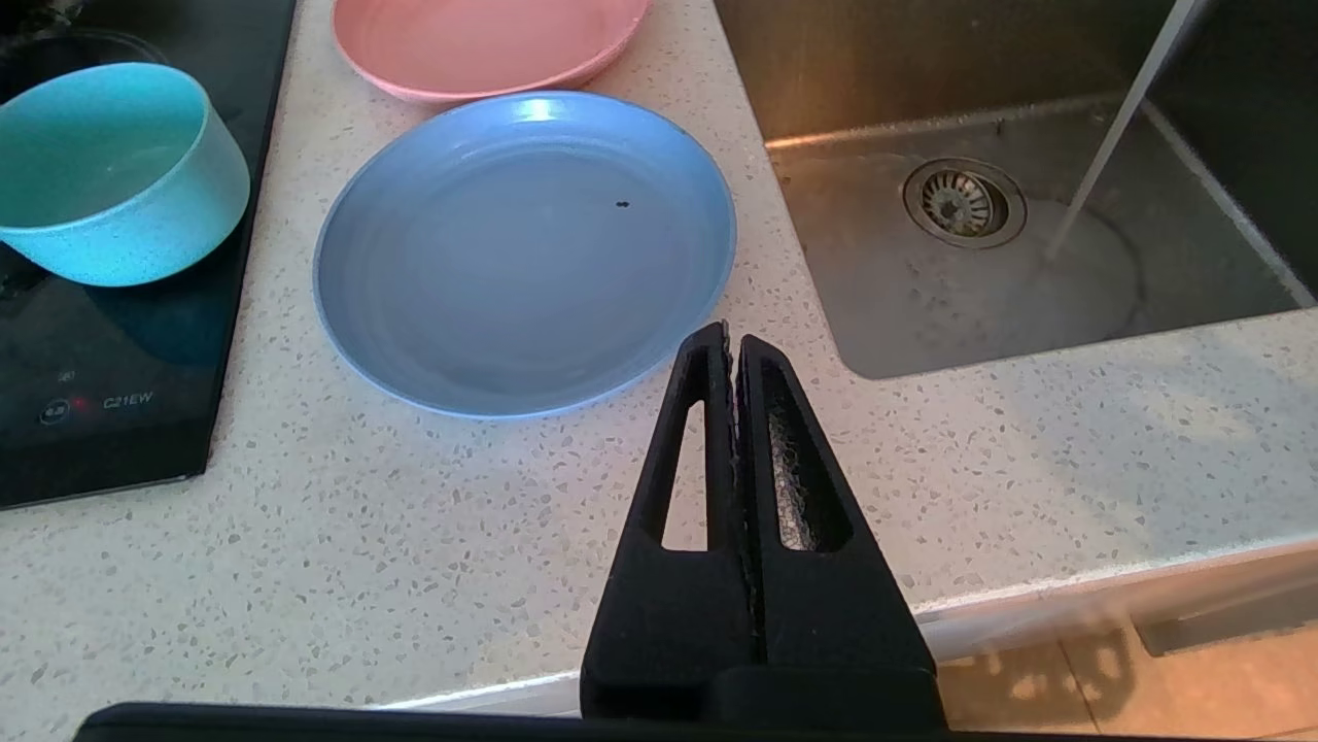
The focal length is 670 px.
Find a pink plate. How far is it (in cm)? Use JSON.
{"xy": [485, 41], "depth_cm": 43.7}
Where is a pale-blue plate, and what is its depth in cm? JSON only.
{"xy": [525, 254], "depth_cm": 34.5}
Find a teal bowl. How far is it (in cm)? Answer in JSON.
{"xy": [114, 170], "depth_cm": 36.0}
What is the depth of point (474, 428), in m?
0.301
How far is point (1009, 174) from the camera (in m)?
0.672
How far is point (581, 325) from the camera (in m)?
0.324
